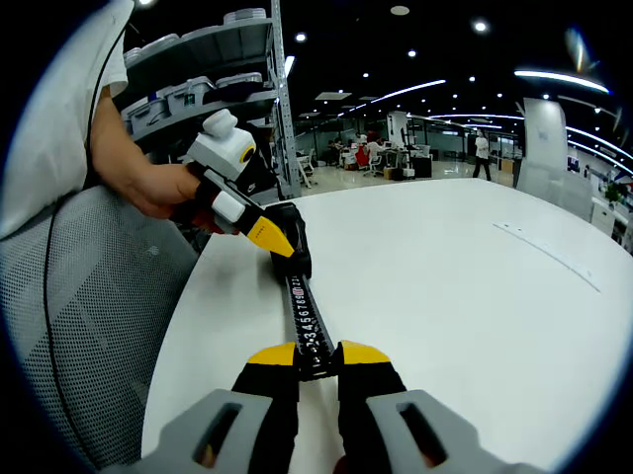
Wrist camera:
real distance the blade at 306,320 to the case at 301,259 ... 100 mm.
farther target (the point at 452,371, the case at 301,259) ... The case at 301,259.
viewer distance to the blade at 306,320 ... 140 mm.
